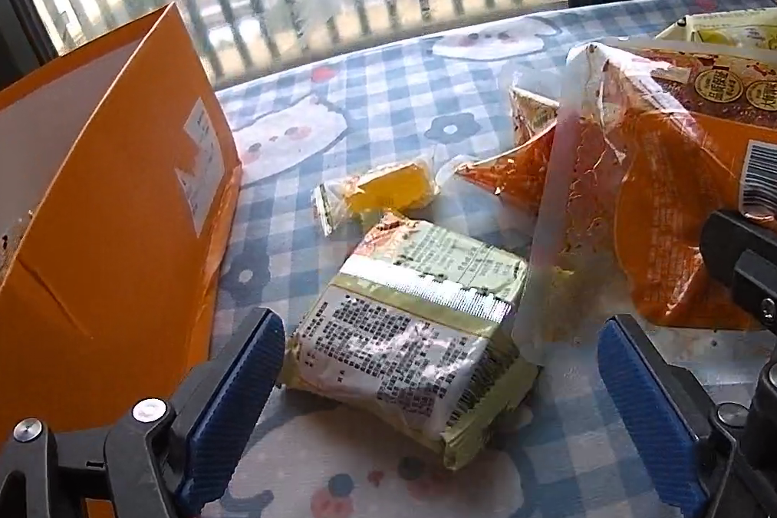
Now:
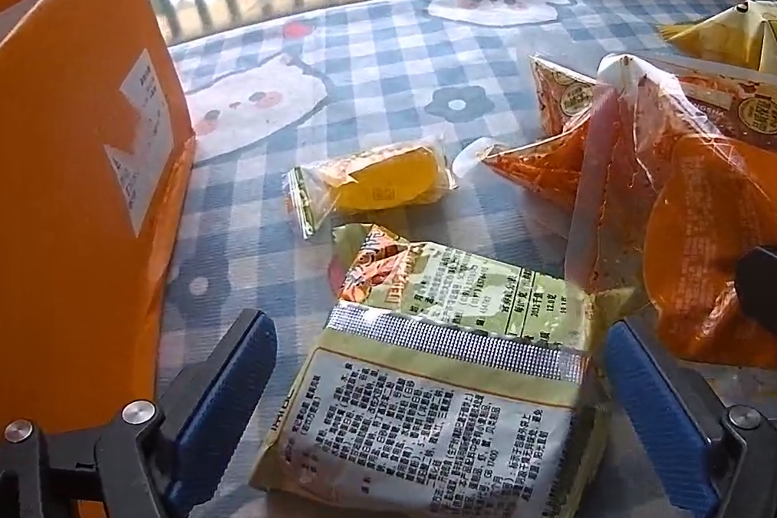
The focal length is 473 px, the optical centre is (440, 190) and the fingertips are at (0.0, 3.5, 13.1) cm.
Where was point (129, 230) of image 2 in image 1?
[192, 233]
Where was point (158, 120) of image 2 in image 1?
[212, 151]
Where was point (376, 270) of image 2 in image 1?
[380, 237]
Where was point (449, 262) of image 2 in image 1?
[432, 235]
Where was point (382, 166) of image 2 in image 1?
[383, 180]
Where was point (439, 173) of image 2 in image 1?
[428, 184]
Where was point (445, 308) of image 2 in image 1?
[420, 264]
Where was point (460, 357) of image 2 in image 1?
[421, 296]
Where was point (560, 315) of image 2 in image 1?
[500, 276]
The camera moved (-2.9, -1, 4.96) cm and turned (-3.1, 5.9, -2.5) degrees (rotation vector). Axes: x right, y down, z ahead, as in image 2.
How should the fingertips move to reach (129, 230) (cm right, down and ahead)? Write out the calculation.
In image 1: (192, 233)
Lens distortion: too large to triangulate
Estimated depth ≈ 13.6 cm
Right of the camera ≈ -10.7 cm
Down from the camera ≈ 1.4 cm
Offset = (right, down, depth) − fingertips = (-10.7, 1.4, 13.6) − (0.0, 3.5, 13.1) = (-10.7, -2.1, 0.5) cm
Between the fingers? no
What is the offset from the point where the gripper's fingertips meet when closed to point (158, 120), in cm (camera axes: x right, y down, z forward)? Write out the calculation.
In image 1: (212, 151)
Lens distortion: too large to triangulate
Estimated depth ≈ 16.7 cm
Right of the camera ≈ -11.5 cm
Down from the camera ≈ -2.9 cm
Offset = (right, down, depth) − fingertips = (-11.5, -2.9, 16.7) − (0.0, 3.5, 13.1) = (-11.5, -6.4, 3.6) cm
Between the fingers? no
